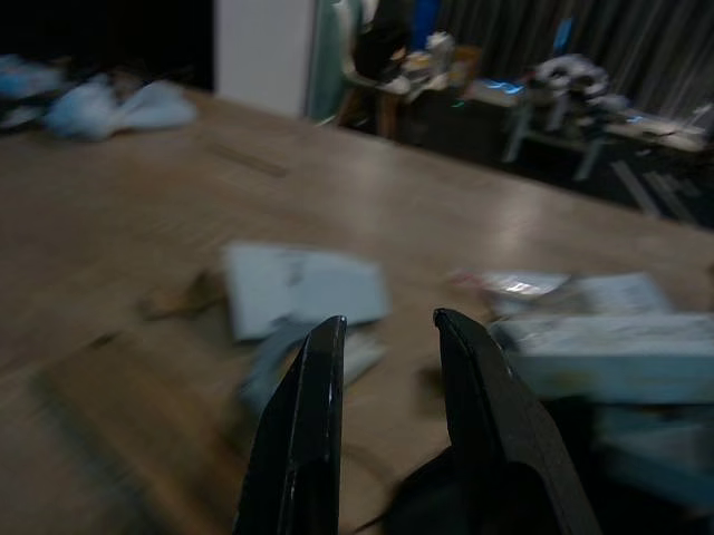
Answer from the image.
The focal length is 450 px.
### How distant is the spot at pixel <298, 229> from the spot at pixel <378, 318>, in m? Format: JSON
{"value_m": 0.112}

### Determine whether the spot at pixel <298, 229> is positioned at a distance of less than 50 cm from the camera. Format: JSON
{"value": true}

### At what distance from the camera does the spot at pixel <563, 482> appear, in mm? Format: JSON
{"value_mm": 64}

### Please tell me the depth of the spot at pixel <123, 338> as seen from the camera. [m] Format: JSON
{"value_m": 0.206}

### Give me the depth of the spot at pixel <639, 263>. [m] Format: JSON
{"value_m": 0.340}

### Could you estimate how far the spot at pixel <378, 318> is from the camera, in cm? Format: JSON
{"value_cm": 23.4}

